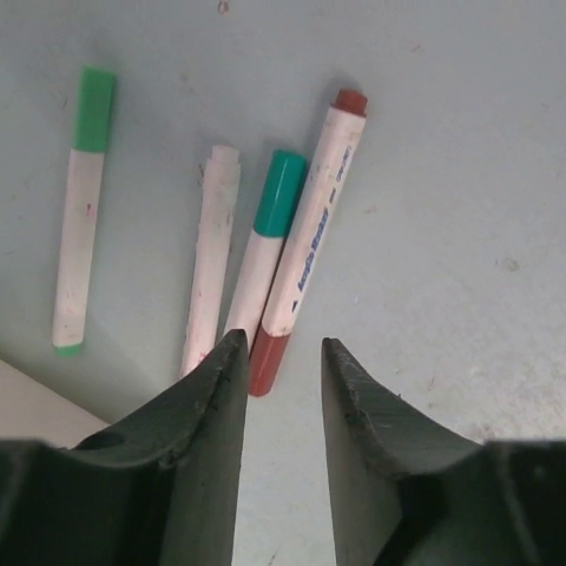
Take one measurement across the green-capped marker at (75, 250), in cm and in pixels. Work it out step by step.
Real span ≈ 12.2 cm
Endpoints: (62, 355), (98, 69)
Span in pixels = √((98 - 62)² + (355 - 69)²) = 288 px
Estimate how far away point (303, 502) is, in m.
0.23
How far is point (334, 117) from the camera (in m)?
0.17
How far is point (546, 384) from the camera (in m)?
0.19
